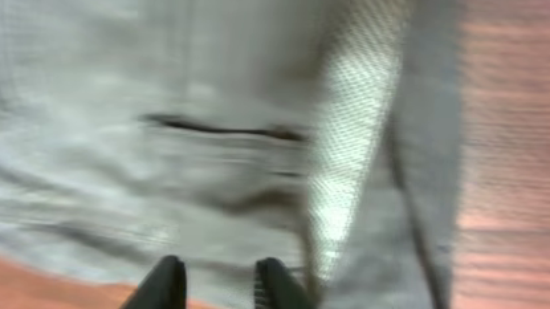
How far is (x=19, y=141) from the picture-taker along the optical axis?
0.662 feet

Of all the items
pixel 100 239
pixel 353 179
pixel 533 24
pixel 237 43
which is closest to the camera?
pixel 533 24

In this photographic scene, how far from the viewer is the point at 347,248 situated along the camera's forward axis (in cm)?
18.7

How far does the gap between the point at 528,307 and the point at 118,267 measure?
0.196 metres

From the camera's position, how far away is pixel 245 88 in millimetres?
156

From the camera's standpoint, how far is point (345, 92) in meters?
0.149

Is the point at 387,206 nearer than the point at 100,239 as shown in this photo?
Yes

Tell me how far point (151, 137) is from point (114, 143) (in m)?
0.021

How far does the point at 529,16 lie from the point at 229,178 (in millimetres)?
117

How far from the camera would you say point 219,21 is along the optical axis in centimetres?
14.3

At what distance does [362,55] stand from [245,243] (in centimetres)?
10.6

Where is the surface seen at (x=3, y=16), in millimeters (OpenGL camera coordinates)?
(-112, 57, -160)

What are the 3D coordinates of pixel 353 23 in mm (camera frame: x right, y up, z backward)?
(24, 41, -134)

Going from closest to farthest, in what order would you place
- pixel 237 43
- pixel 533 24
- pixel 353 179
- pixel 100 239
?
pixel 533 24
pixel 237 43
pixel 353 179
pixel 100 239

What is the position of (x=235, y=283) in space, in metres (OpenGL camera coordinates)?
(-0.021, -0.065, -0.224)

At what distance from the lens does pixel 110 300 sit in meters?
0.266

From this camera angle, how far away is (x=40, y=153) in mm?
203

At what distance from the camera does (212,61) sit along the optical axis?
153 millimetres

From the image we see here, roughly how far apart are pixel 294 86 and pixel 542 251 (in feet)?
0.350

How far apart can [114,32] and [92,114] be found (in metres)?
0.044

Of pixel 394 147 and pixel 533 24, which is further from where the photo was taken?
pixel 394 147

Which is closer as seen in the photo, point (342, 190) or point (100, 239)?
point (342, 190)

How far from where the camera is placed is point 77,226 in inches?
9.07
